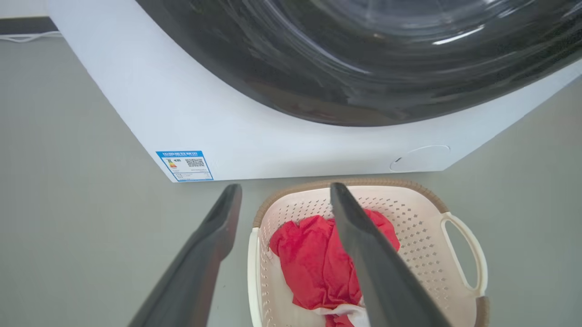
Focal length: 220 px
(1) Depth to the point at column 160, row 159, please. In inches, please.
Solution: 14.2 in or so.
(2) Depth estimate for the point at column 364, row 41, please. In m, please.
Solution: Around 0.208 m.
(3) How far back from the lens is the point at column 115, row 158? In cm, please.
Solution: Somewhere near 47.6 cm.
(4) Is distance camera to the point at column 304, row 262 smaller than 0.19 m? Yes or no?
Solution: no
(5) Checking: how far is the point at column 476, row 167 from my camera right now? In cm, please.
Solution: It's 55.8 cm away.
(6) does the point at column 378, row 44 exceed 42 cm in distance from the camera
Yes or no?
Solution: no
